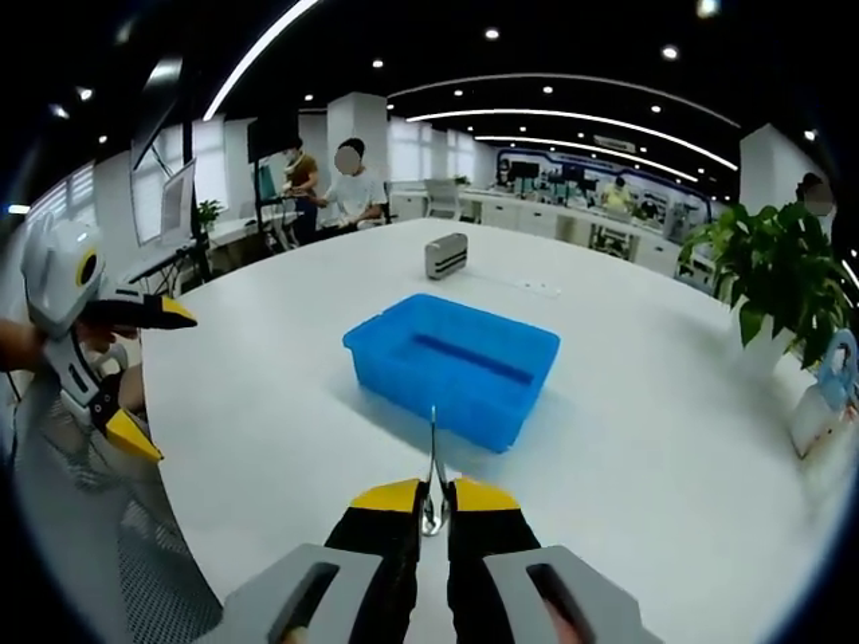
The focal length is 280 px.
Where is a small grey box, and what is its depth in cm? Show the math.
Position in the image: (446, 254)
Edges: (446, 236), (446, 275)
Size in pixels = 275 - 236 = 39 px
Real size ≈ 7.3 cm
Depth = focal length × real size / size in pixels = 280 × 7.3 / 39 = 52.4 cm
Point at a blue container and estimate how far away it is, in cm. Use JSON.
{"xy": [466, 361], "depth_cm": 30.2}
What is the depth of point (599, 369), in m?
0.298
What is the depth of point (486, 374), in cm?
28.4
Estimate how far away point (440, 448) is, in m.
0.210
